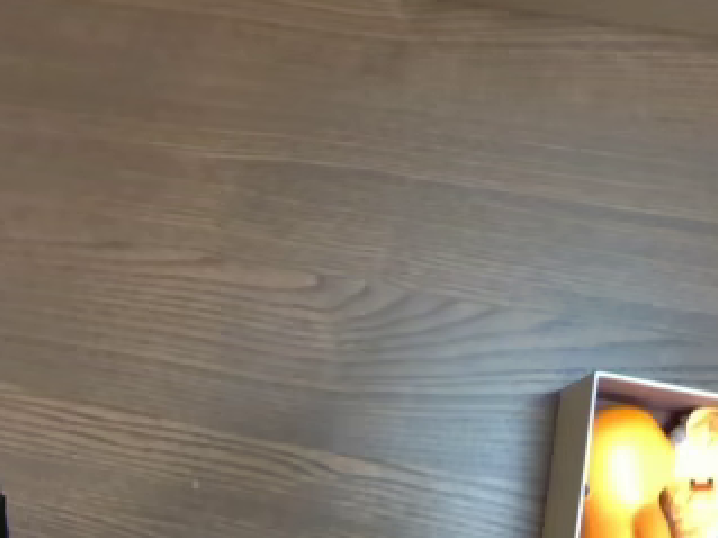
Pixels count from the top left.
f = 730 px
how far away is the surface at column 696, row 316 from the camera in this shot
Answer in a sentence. It's 52.6 centimeters away.
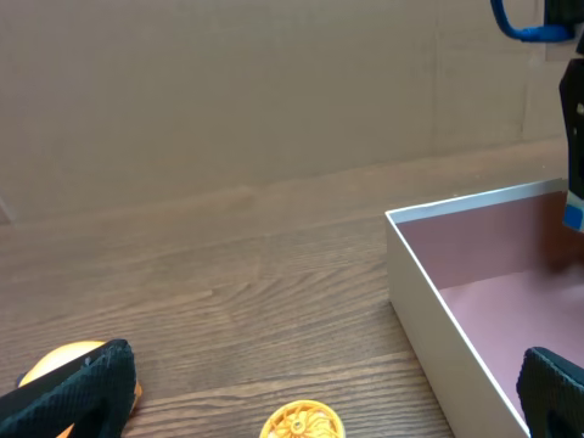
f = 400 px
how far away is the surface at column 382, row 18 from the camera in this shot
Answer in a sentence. It's 50.9 centimeters away.
